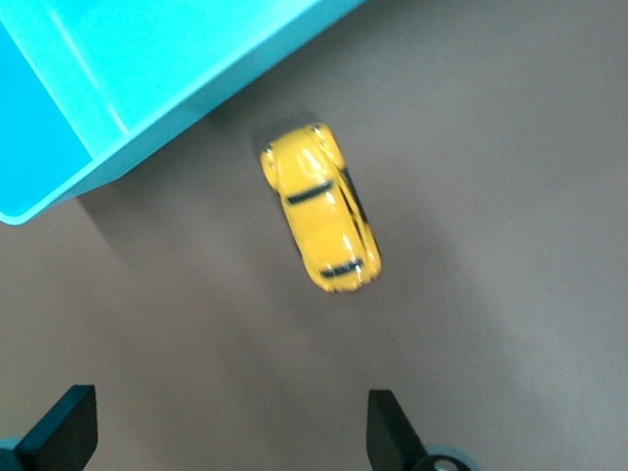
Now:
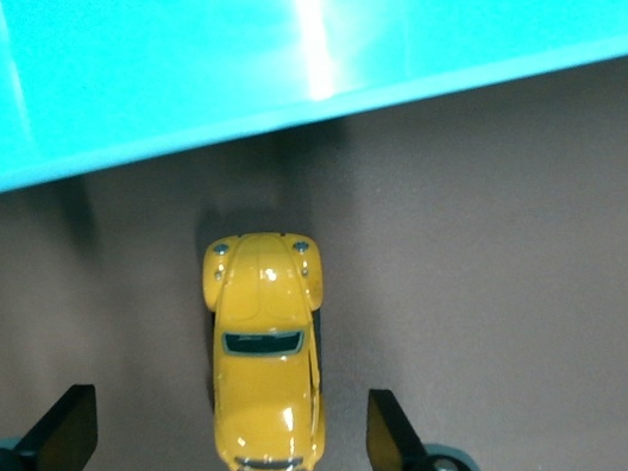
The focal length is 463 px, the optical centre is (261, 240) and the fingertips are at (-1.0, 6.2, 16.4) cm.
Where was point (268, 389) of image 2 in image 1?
[322, 219]
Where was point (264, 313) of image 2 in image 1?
[305, 176]
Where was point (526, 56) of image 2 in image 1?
out of view
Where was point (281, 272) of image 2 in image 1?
[308, 148]
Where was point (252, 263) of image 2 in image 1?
[288, 149]
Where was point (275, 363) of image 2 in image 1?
[320, 202]
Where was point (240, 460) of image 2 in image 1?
[324, 273]
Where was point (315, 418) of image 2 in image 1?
[363, 233]
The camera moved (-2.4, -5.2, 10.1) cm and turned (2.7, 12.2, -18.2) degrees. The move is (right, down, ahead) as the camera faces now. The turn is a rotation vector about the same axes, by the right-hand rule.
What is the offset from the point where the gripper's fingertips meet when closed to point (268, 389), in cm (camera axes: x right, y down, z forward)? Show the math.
Same point in image 1: (322, 219)
Lens distortion: small
Without the rotation = (322, 219) rotated by (-2.7, -12.2, 18.2) degrees = (225, 245)
Parallax in y = 245 − 389 = -144 px
Pixels from centre = 245 − 240 = 5 px
Depth = (focal length × move down − pixels from centre × move ahead) ÷ parallax = (463 × (-5.2) − 5 × 10.1) ÷ (-144) = (-2407.6 − 50.5) ÷ (-144) = -2458.1 ÷ (-144) = 17.1 cm
Right of the camera = (x − centre x) × depth ÷ focal length = (268 − 261) × 17.1 ÷ 463 = 0.3 cm
Down from the camera = (y − centre y) × depth ÷ focal length = (389 − 240) × 17.1 ÷ 463 = 5.5 cm
Offset = (right, down, depth) − fingertips = (0.3, 5.5, 17.1) − (-1.0, 6.2, 16.4) = (1.3, -0.7, 0.7) cm
Is that point where the fingertips would close? maybe
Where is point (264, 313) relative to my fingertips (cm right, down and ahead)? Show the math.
Same point in image 1: (305, 176)
Lens distortion: small
Without the rotation = (305, 176) rotated by (-2.7, -12.2, 18.2) degrees = (222, 199)
Parallax in y = 199 − 313 = -114 px
Pixels from centre = 199 − 240 = -41 px
Depth = (focal length × move down − pixels from centre × move ahead) ÷ parallax = (463 × (-5.2) − (-41) × 10.1) ÷ (-114) = (-2407.6 − (-414.1)) ÷ (-114) = -1993.5 ÷ (-114) = 17.5 cm
Right of the camera = (x − centre x) × depth ÷ focal length = (264 − 261) × 17.5 ÷ 463 = 0.1 cm
Down from the camera = (y − centre y) × depth ÷ focal length = (313 − 240) × 17.5 ÷ 463 = 2.8 cm
Offset = (right, down, depth) − fingertips = (0.1, 2.8, 17.5) − (-1.0, 6.2, 16.4) = (1.1, -3.4, 1.1) cm
Is that point where the fingertips would close? no
